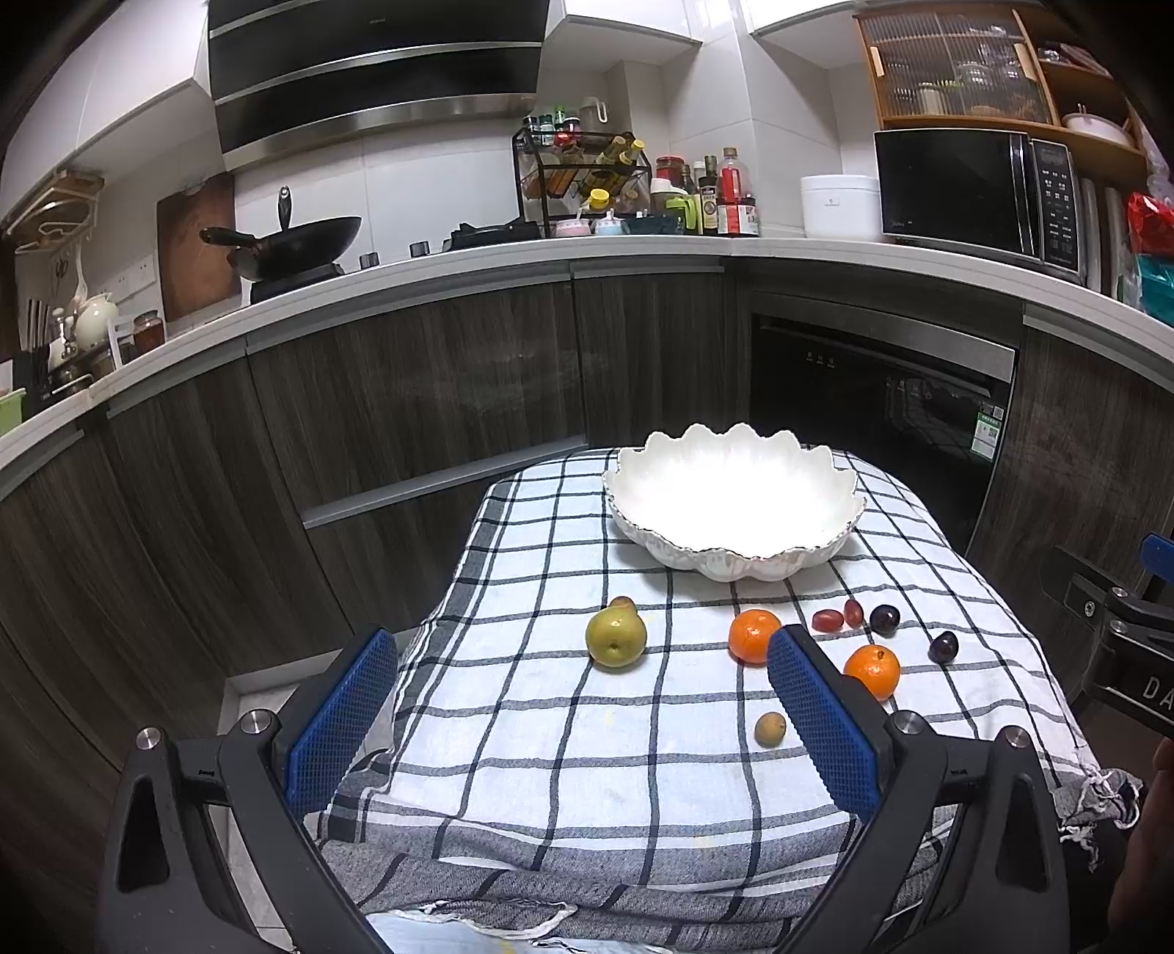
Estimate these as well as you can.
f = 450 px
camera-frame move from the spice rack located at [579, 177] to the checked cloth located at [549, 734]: 22 millimetres left, 1058 millimetres down and 723 millimetres back
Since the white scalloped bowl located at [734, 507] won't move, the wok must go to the right in the image to meet it.
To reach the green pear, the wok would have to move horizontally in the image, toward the right.
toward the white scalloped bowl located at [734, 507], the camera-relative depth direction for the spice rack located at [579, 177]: closer
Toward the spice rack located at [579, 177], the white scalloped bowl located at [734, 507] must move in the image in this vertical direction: up.
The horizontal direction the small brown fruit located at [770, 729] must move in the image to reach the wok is left.
